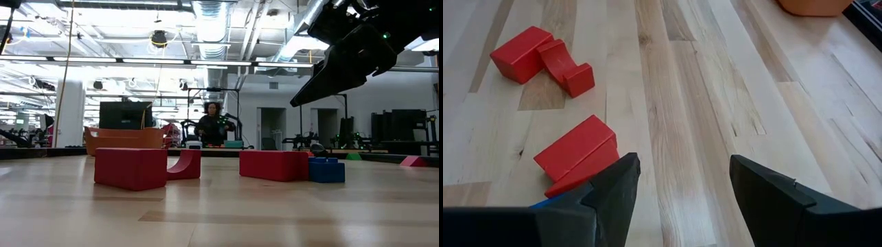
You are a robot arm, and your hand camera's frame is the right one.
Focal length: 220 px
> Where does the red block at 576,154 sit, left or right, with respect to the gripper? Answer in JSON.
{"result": "left"}
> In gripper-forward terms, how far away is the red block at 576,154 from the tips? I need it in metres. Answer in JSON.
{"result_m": 0.063}
